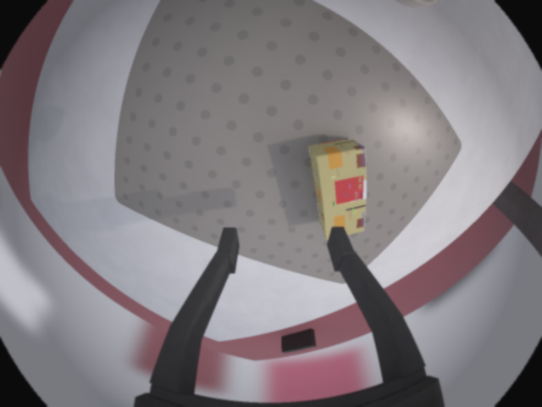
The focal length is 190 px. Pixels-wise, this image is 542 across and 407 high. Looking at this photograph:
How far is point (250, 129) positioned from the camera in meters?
0.160

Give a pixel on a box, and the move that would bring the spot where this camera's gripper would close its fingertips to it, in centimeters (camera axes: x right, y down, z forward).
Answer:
[340,184], offset (4.9, -4.0, 2.0)

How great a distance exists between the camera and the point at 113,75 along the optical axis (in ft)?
0.382

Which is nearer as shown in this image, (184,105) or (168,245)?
(184,105)

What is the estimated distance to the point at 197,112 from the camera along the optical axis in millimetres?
149

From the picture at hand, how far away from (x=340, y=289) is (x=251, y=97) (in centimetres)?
33.1

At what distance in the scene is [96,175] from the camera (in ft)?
0.585

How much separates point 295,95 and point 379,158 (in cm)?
10.9

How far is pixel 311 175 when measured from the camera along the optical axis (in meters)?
0.185

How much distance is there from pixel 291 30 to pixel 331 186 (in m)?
0.142

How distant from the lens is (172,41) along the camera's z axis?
109 millimetres

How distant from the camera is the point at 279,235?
0.227 m

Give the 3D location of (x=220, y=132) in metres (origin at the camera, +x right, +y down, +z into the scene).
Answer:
(-0.047, -0.065, 0.161)

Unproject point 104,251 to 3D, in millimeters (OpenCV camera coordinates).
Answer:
(-338, 97, 266)

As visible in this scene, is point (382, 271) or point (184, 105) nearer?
point (184, 105)

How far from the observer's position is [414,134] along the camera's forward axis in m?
0.154

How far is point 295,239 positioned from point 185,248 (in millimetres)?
155

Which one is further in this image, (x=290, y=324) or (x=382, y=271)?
(x=290, y=324)
